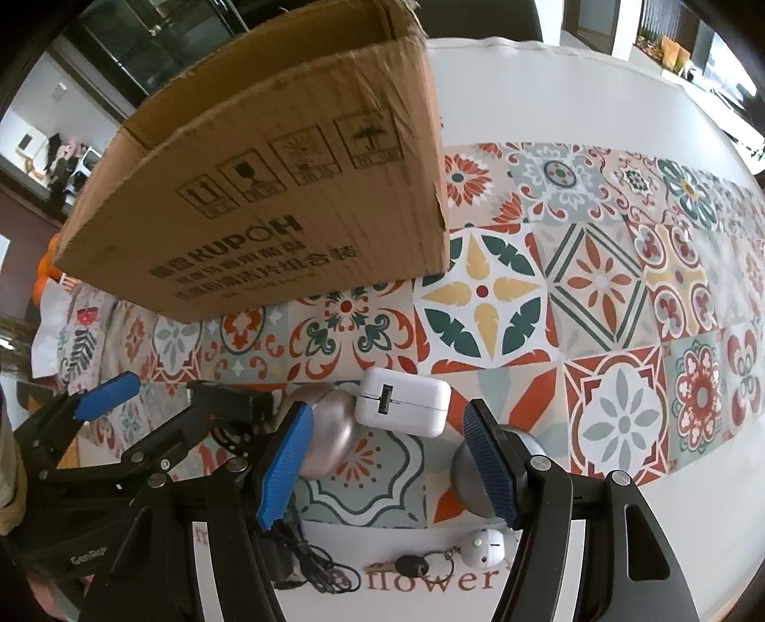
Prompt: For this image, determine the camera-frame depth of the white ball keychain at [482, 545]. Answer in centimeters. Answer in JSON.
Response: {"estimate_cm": 12.4}

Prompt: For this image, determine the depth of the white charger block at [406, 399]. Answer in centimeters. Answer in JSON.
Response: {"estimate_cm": 13.3}

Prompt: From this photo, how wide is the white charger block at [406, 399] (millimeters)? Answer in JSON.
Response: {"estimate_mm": 29}

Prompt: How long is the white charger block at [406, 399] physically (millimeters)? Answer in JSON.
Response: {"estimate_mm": 45}

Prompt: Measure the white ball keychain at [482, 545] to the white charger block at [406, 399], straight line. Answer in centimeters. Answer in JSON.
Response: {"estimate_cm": 9.7}

